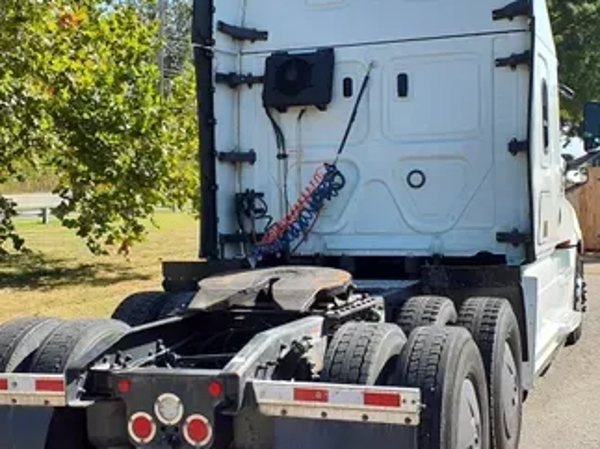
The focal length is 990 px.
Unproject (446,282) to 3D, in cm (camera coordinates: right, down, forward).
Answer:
(94, 37, 639)

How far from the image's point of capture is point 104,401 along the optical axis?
4.52 meters

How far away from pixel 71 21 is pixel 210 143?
7.08 m

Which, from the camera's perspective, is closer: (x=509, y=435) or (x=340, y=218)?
(x=509, y=435)

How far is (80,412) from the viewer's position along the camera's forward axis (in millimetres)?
4650

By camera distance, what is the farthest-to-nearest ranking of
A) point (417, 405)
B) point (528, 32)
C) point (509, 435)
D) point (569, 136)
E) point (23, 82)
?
point (23, 82) → point (569, 136) → point (528, 32) → point (509, 435) → point (417, 405)

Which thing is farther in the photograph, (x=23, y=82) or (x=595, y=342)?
(x=23, y=82)

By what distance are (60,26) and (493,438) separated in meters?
10.1

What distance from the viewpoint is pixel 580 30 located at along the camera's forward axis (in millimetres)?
46084

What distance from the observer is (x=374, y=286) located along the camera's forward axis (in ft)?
21.3

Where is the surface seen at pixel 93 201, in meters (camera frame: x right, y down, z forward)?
(-3.38, -0.38, 16.17)

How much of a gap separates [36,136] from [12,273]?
2.60 metres

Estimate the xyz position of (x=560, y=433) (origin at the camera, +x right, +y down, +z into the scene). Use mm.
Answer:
(1704, 1371, 6566)

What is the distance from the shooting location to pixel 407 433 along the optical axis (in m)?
3.93

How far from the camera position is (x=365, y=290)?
634cm

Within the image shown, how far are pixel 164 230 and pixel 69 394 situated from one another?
22.6 meters

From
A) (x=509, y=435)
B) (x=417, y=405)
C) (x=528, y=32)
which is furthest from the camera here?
(x=528, y=32)

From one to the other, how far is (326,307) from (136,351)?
1.12 meters

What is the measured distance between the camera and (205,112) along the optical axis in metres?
7.16

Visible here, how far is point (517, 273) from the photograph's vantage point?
6.22 meters

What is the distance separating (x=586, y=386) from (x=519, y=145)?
7.88 feet

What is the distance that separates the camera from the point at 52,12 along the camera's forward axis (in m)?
12.8

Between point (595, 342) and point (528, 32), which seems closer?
point (528, 32)
